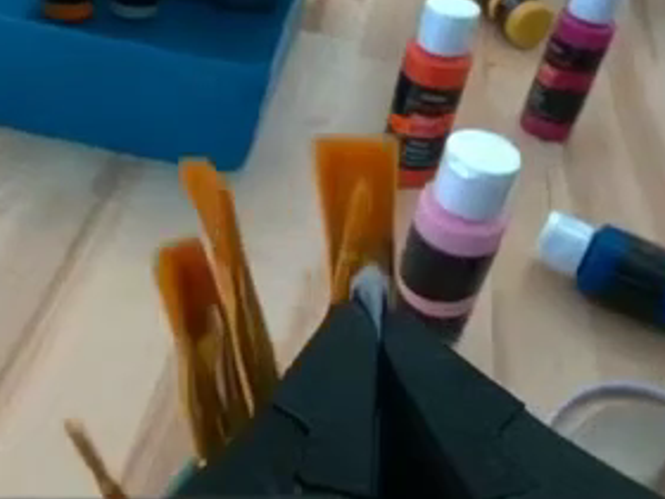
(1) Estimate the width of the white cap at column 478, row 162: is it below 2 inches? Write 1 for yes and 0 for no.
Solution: 1
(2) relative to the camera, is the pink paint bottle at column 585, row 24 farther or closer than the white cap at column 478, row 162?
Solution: Farther.
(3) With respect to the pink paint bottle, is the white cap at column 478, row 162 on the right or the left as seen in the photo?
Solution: Left.
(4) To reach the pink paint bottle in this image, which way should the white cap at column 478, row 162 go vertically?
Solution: Up.
